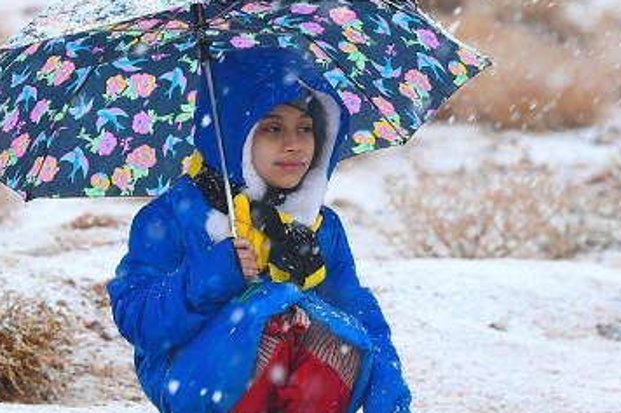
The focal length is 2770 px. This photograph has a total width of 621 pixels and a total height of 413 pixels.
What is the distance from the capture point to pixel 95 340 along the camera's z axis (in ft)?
39.0

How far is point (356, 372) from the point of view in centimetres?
730

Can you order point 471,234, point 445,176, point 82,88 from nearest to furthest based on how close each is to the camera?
point 82,88 < point 471,234 < point 445,176

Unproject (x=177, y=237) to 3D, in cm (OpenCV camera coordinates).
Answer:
(-35, 8, 728)

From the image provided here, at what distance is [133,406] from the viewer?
10379mm

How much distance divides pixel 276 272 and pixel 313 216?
0.22 meters

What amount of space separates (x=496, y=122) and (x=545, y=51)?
4.35m

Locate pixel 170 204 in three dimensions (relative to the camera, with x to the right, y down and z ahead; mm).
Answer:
(-374, -5, 7374)

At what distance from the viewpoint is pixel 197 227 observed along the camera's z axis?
23.6 ft

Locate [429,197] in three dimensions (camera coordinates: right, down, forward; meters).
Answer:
(0.76, -0.06, 17.64)

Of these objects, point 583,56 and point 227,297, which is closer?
point 227,297

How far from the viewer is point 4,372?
10.7m

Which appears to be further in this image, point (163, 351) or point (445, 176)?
point (445, 176)

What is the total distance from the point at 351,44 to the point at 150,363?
1.23 metres

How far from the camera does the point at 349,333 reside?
7144mm

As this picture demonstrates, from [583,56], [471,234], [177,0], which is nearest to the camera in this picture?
[177,0]

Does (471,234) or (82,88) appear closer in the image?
(82,88)

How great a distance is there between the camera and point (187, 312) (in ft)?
22.9

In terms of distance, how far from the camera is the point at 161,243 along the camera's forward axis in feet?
23.9

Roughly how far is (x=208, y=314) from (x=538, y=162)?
16.5 metres

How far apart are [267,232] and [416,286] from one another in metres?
6.86

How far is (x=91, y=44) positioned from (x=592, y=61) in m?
21.7

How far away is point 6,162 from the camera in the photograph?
7.80 metres
